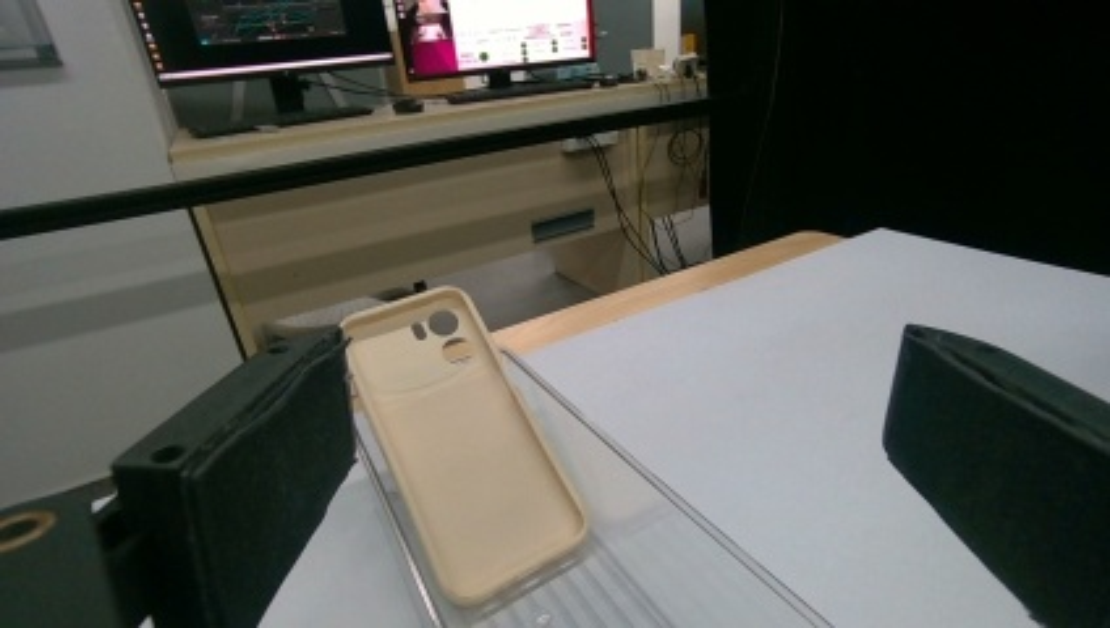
Set the gripper width for the phone case @ x=488, y=490: how wide is it in meters? Reply in plain English.
=> The phone case @ x=488, y=490 has a width of 0.078 m.
Distance of the phone case @ x=488, y=490 from the lens in meters? Reply in plain English.
=> The phone case @ x=488, y=490 appears at a camera distance of 0.294 m.
how long is the phone case @ x=488, y=490
Answer in meters. Reply in plain English.
=> The real-world length of the phone case @ x=488, y=490 comes to approximately 0.170 m.
